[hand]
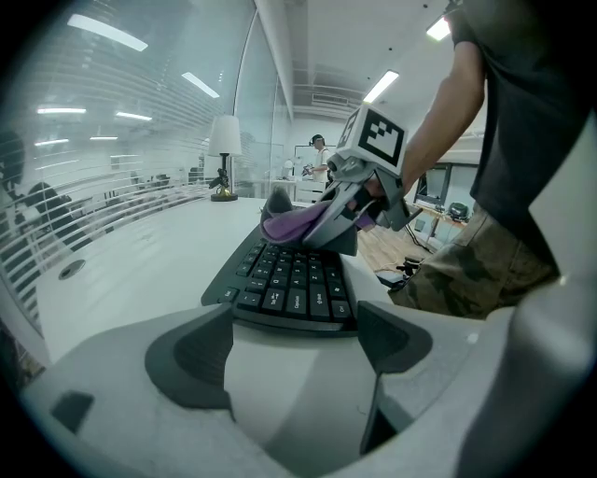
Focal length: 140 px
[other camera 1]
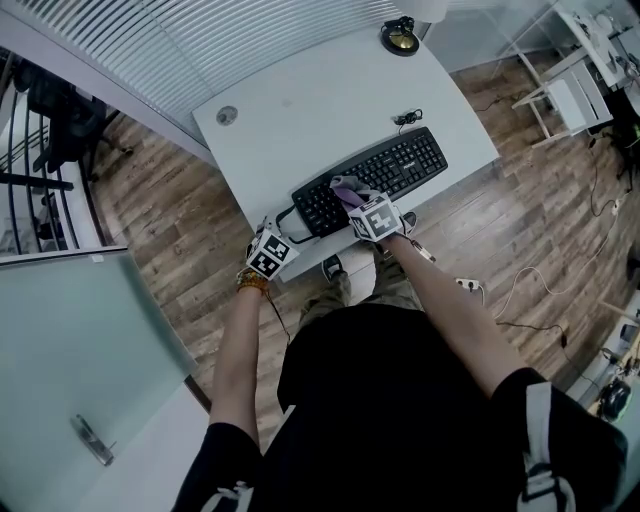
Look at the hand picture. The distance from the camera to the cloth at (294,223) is 0.174 m.
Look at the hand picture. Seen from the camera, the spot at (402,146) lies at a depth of 0.121 m.
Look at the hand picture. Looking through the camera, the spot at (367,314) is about 0.068 m away.
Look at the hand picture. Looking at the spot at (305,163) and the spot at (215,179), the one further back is the spot at (305,163).
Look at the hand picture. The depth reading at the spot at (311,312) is 0.105 m.
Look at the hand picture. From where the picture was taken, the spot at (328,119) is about 3.215 m away.
